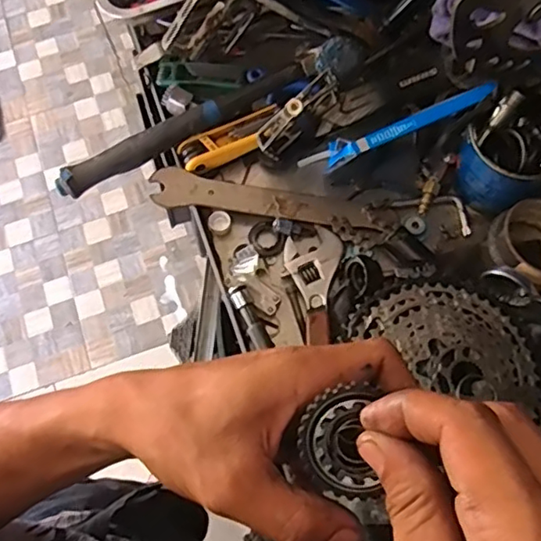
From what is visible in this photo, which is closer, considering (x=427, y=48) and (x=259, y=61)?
(x=427, y=48)

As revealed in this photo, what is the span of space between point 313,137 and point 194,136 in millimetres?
132

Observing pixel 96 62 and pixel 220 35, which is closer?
pixel 220 35

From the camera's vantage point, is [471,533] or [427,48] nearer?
[471,533]

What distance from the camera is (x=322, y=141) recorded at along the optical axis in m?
0.655

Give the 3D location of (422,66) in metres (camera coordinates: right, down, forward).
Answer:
(0.166, -0.222, 0.637)

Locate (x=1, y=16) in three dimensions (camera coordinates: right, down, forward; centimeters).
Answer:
(-83.7, -79.1, 179.4)

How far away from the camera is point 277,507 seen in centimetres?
24.1

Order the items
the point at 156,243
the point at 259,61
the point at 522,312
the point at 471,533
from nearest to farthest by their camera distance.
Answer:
the point at 471,533 → the point at 522,312 → the point at 259,61 → the point at 156,243

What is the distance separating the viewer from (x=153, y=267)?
4.974 feet

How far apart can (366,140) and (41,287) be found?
1176mm

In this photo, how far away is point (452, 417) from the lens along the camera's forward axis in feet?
0.636

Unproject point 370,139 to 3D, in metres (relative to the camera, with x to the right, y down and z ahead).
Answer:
(0.099, -0.130, 0.578)

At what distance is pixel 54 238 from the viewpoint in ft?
5.073

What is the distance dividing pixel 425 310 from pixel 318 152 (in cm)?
21.4

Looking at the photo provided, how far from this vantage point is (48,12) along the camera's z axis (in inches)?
71.15

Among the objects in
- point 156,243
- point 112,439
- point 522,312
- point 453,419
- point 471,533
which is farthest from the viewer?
point 156,243

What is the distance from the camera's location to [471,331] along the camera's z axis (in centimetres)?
55.4

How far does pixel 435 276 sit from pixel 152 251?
105.2 centimetres

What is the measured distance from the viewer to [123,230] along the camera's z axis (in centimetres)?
155.7

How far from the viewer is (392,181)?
638 mm

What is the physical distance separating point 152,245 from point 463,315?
1.092m

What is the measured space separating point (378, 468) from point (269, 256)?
40.8cm
